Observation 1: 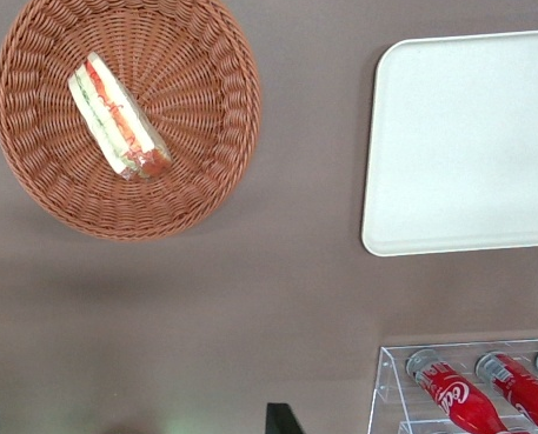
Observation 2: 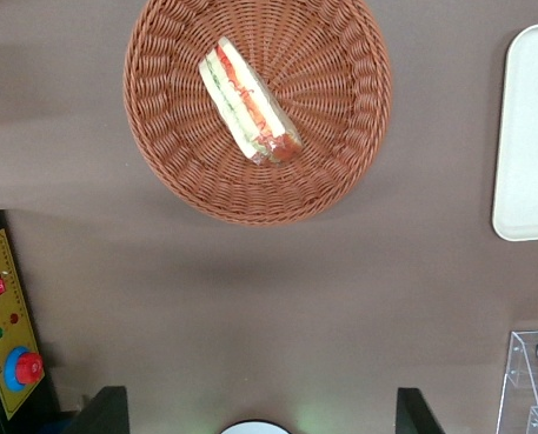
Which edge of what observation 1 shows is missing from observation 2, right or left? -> right
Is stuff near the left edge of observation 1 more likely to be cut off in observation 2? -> no
